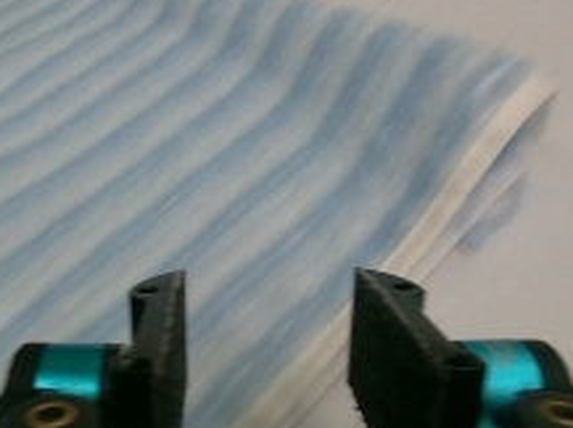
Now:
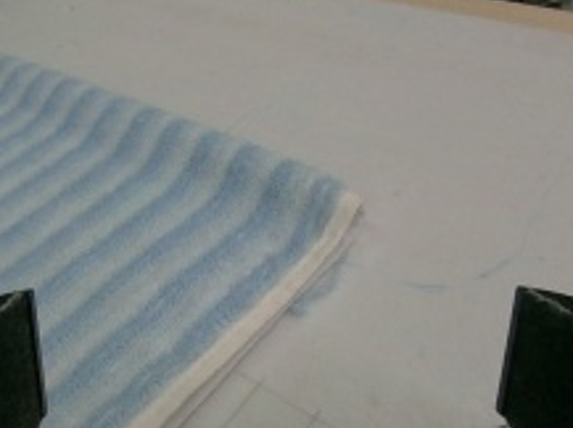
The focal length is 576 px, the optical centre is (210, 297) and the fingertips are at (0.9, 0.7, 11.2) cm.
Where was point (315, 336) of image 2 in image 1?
[490, 277]
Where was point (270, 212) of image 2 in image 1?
[421, 113]
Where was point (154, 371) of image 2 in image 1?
[298, 316]
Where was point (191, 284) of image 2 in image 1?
[338, 208]
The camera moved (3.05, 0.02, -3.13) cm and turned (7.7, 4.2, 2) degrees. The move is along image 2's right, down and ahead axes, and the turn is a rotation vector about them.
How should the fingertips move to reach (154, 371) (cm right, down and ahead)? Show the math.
In image 1: (298, 316)
Lens distortion: small
With the camera's turn undone = (298, 316) rotated by (-7.7, -4.2, -2) degrees = (258, 391)
Shift in x = 258 - 154 = 104 px
Pixels from centre = 258 - 210 = 48 px
Depth = (focal length · move right - pixels from centre · move ahead) / shift = (576 · 3.05 - 48 · (-3.13)) / 104 = (1756.8 - (-150.24)) / 104 = 1907.04 / 104 = 18.3 cm
Right of the camera = (x - centre x) · depth / focal length = (154 - 210) · 18.3 / 576 = -1.8 cm
Down from the camera = (y - centre y) · depth / focal length = (371 - 297) · 18.3 / 576 = 2.4 cm
Offset = (right, down, depth) - fingertips = (-1.8, 2.4, 18.3) - (0.9, 0.7, 11.2) = (-2.7, 1.7, 7.1) cm
Is that point where the fingertips would close? no
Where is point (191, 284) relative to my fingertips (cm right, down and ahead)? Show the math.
In image 1: (338, 208)
Lens distortion: small
With the camera's turn undone = (338, 208) rotated by (-7.7, -4.2, -2) degrees = (291, 283)
Shift in x = 291 - 191 = 100 px
Pixels from centre = 291 - 210 = 81 px
Depth = (focal length · move right - pixels from centre · move ahead) / shift = (576 · 3.05 - 81 · (-3.13)) / 100 = (1756.8 - (-253.53)) / 100 = 2010.33 / 100 = 20.1 cm
Right of the camera = (x - centre x) · depth / focal length = (191 - 210) · 20.1 / 576 = -0.7 cm
Down from the camera = (y - centre y) · depth / focal length = (284 - 297) · 20.1 / 576 = -0.5 cm
Offset = (right, down, depth) - fingertips = (-0.7, -0.5, 20.1) - (0.9, 0.7, 11.2) = (-1.6, -1.2, 8.9) cm
Is that point where the fingertips would close? no
